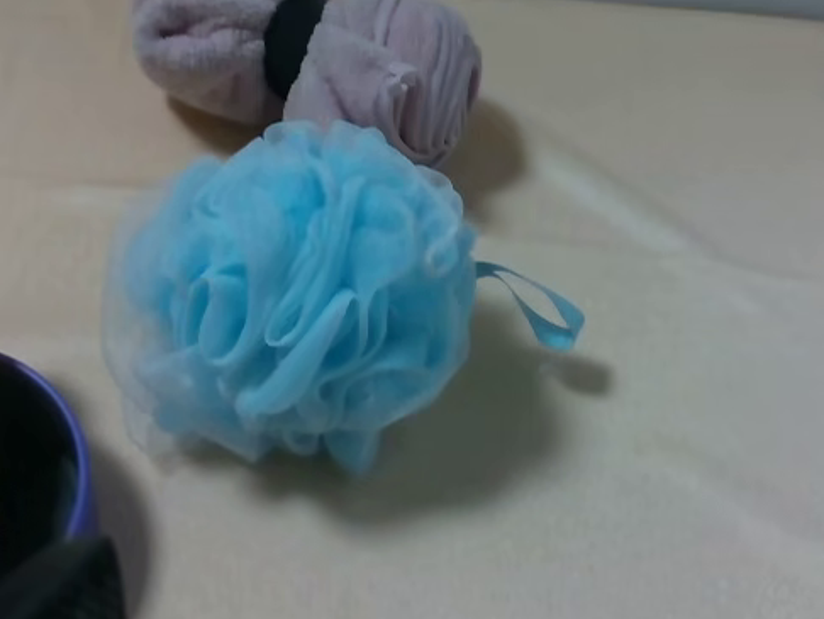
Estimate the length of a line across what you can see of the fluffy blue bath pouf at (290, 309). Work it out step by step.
Real size ≈ 12.9 cm
Endpoints: (275, 446), (311, 124)
Size in the image = √((311 - 275)² + (446 - 124)²) = 324 px
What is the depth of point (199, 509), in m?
0.407
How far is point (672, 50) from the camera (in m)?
0.645
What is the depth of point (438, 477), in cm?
42.8
